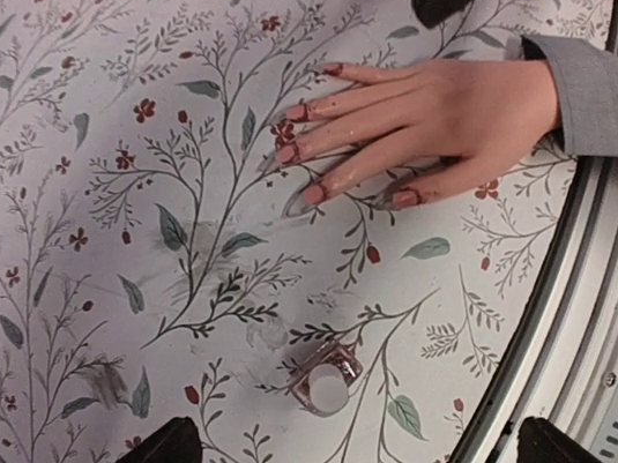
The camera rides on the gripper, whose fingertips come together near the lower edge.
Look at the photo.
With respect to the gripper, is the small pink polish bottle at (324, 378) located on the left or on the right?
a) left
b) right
a)
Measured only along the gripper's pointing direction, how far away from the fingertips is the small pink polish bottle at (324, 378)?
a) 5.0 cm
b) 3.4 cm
a)
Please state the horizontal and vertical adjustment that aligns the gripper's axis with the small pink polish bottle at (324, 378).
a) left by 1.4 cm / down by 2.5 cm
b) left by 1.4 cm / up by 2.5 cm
a)
